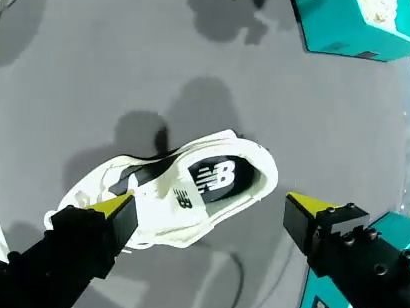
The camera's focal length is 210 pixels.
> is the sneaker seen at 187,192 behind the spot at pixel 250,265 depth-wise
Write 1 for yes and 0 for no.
0
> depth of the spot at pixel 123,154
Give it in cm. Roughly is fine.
Roughly 28cm.
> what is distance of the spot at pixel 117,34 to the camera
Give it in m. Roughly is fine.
It's 0.26m away.
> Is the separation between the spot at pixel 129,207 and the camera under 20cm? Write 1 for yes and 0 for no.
1
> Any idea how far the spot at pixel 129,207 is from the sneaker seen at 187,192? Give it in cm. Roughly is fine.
They're about 10cm apart.
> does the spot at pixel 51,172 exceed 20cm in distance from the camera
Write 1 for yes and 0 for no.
1
